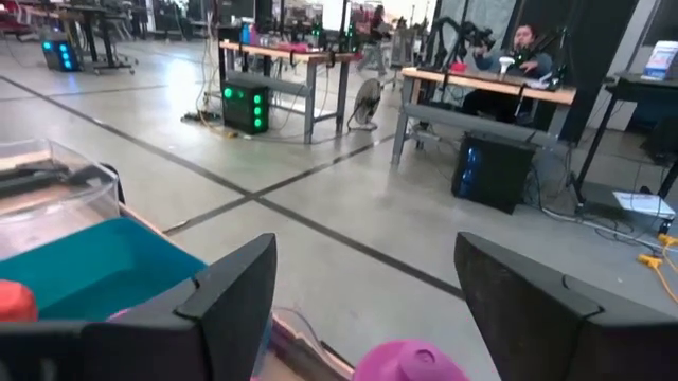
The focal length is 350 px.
Operator: I need to point straight at the blue bin located at (92, 274). How much left/right, how much up/down?
A: 30 cm to the left, then 18 cm up B: 30 cm to the right, then 18 cm up C: 30 cm to the right, then 18 cm down D: 30 cm to the left, then 18 cm down
Robot: D
Operator: How far should the end effector advance along its axis to be level with the blue bin located at (92, 274)?
A: 24 cm B: 41 cm
Robot: A
